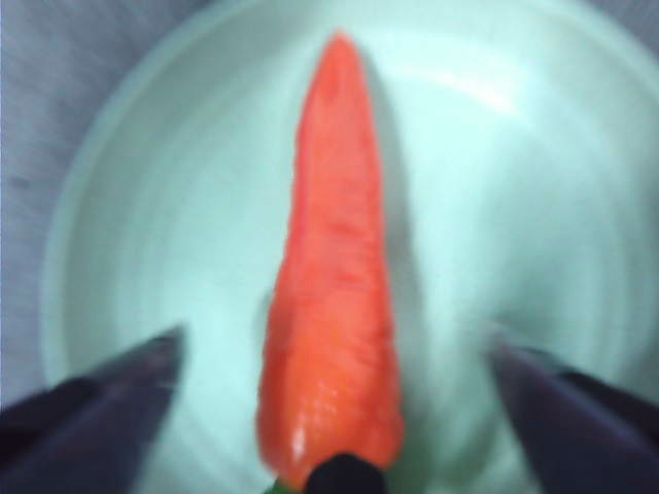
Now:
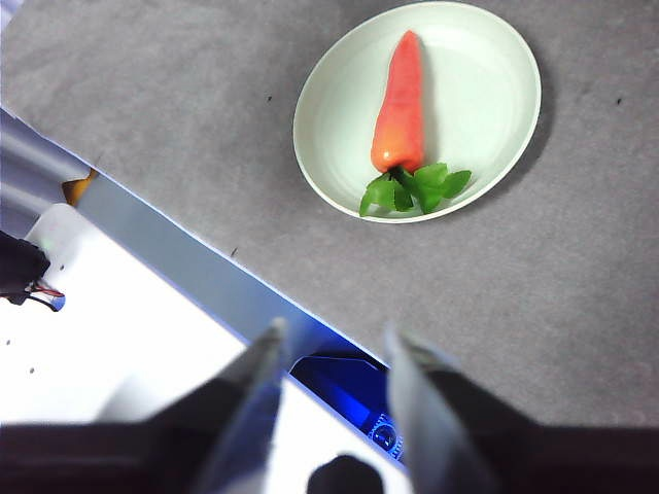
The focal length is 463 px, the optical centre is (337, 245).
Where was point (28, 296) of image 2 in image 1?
out of view
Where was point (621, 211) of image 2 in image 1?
out of view
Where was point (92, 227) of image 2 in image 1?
out of view
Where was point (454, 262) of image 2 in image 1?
out of view
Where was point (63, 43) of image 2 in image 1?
out of view
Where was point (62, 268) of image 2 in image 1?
out of view
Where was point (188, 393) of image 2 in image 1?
on the gripper
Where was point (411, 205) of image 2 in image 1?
out of view
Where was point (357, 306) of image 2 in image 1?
out of view
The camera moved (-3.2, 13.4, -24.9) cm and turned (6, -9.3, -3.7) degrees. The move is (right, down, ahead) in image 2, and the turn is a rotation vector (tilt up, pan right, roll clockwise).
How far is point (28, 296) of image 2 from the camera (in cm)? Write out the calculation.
Match in image 1: out of view, so can't triangulate
Estimated depth ≈ 47.5 cm
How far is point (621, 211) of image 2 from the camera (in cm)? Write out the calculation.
Match in image 1: out of view, so can't triangulate
Estimated depth ≈ 32.1 cm
